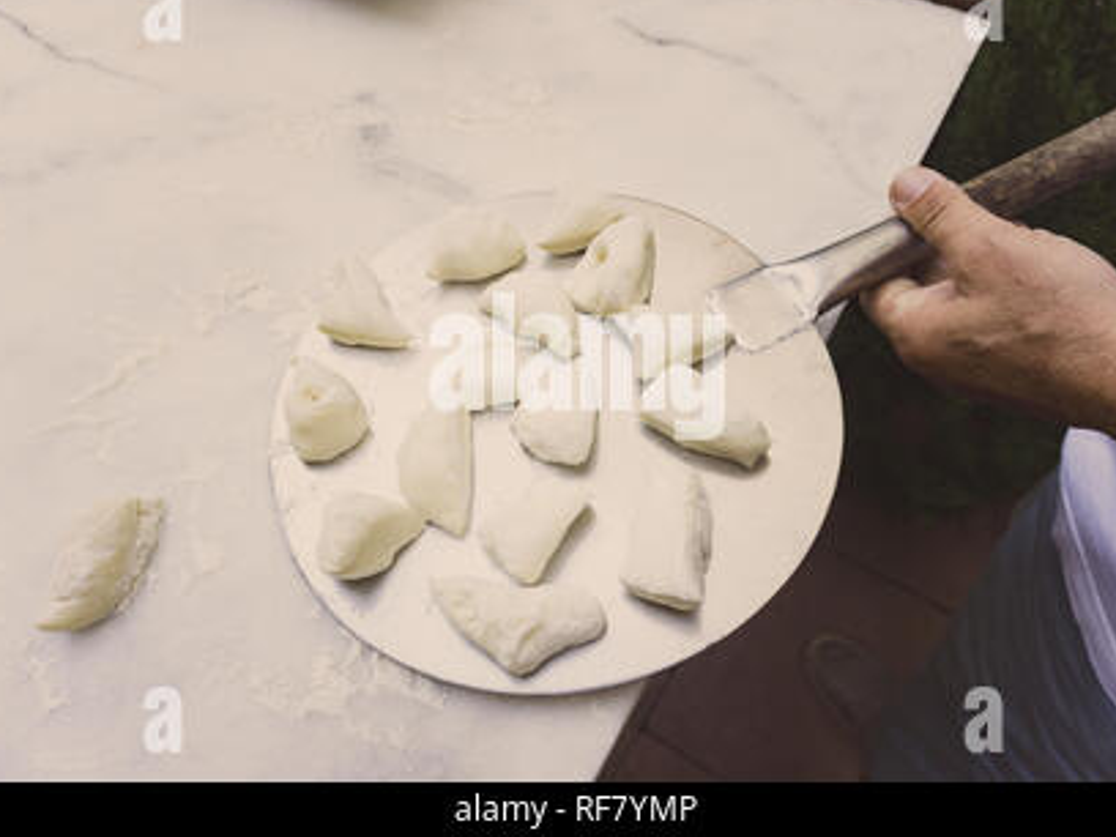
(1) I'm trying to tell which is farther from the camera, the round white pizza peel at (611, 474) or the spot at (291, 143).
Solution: The spot at (291, 143).
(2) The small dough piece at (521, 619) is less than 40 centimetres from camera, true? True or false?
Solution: False.
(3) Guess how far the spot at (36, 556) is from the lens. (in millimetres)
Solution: Around 619 millimetres.
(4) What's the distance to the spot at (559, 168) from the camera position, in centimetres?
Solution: Around 79.5 centimetres.
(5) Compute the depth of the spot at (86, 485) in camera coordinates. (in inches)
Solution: Around 25.4 inches.
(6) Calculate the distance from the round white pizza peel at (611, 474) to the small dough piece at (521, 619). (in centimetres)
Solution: Around 10.7 centimetres.
